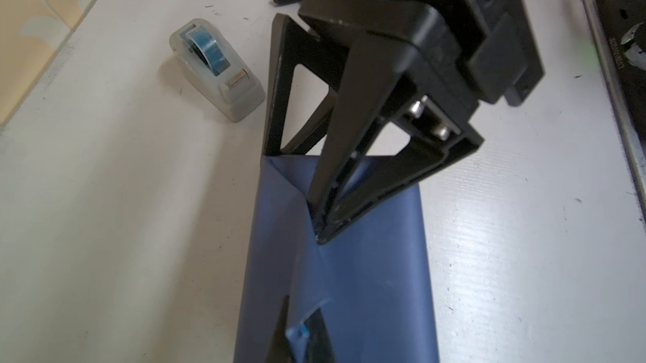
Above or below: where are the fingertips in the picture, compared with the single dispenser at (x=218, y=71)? Below
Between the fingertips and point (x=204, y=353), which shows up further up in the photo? The fingertips
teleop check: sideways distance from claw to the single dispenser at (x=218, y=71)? 3.6 inches to the left
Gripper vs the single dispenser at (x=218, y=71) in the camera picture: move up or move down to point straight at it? Up
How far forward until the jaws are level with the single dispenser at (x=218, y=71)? About 9.7 inches
